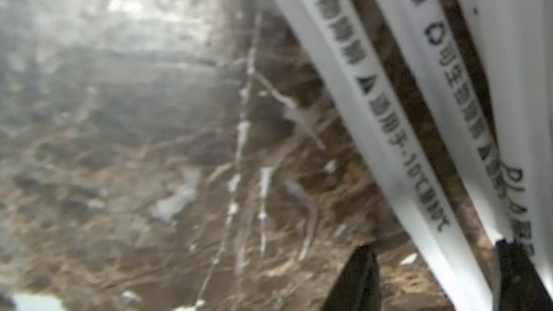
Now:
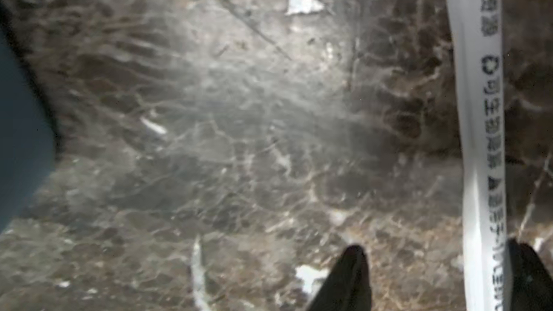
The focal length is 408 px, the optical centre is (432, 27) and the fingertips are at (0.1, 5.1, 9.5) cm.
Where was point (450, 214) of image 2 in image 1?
[126, 144]
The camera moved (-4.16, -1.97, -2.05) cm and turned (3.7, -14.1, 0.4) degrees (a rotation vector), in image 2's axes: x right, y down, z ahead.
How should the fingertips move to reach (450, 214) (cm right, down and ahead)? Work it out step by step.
In image 1: (126, 144)
Lens distortion: small
Without the rotation = (126, 144) rotated by (-3.7, 14.1, -0.4) degrees = (257, 157)
Parallax in x = 257 - 450 = -193 px
Pixels from centre = 257 - 432 = -175 px
Depth = (focal length · move right - pixels from centre · move ahead) / parallax = (408 · (-4.16) - (-175) · (-2.05)) / (-193) = (-1697.28 - 358.75) / (-193) = -2056.03 / (-193) = 10.7 cm
Right of the camera ≈ 0.5 cm
Down from the camera ≈ 4.6 cm
From the fingertips = (right, down, depth) - fingertips = (0.5, 4.6, 10.7) - (0.1, 5.1, 9.5) = (0.4, -0.5, 1.2) cm
Between the fingers? maybe
